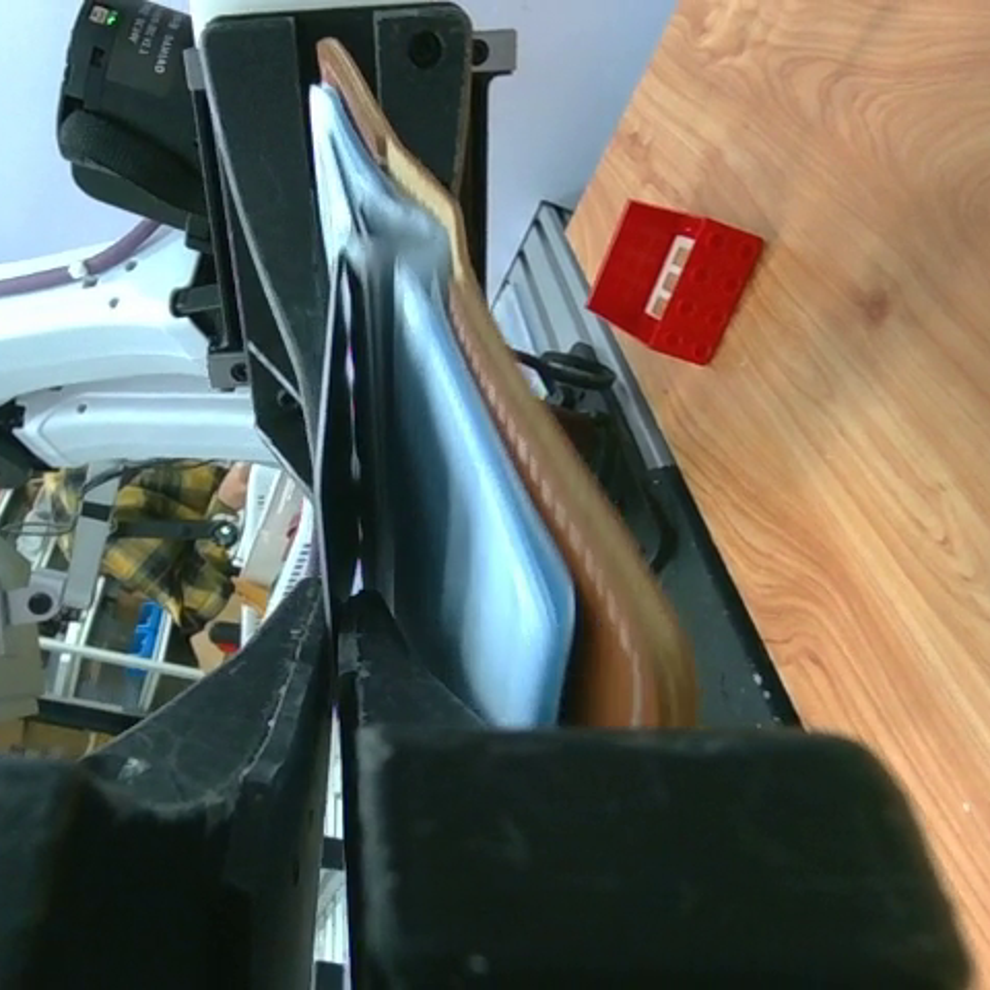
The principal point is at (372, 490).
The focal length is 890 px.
vector from the fingertips to the brown leather, camera axes (x right, y down, z forward), in millimeters?
Answer: (28, -5, -62)
What is the vector from the point where the gripper's fingertips close together to the thin dark card? Camera axes: x right, y down, z forward. Unit: millimeters.
Answer: (1, -27, -1)
where is the grey-blue pocket relative to the camera? answer as x, y, z in millimeters, using x right, y down, z forward.
Answer: (11, 1, 113)
